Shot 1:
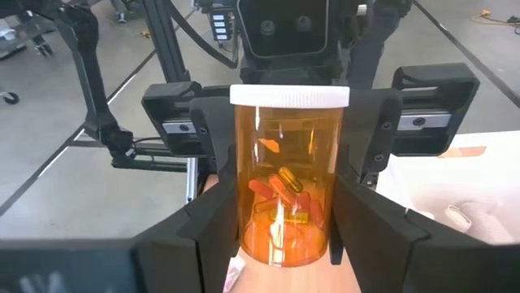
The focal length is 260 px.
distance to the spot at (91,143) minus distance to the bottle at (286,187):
79.6 inches
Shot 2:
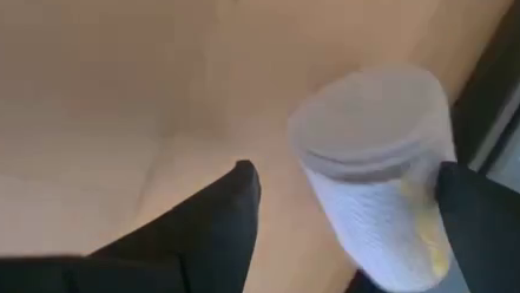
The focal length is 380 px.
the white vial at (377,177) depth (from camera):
3.8 inches
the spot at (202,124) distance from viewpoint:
4.2 inches
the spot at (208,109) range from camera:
4.1 inches
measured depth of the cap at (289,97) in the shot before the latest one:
3.4 inches
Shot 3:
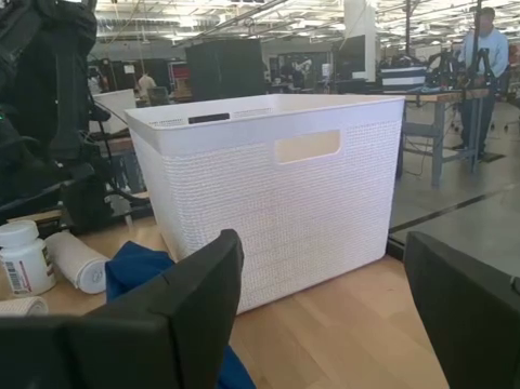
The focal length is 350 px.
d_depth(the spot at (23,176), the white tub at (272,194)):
5.7 inches
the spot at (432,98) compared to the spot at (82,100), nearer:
the spot at (82,100)
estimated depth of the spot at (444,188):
120.4 inches
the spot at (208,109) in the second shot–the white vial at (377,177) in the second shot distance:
1.9 inches
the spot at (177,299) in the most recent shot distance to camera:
2.5 inches
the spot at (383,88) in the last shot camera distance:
127.4 inches
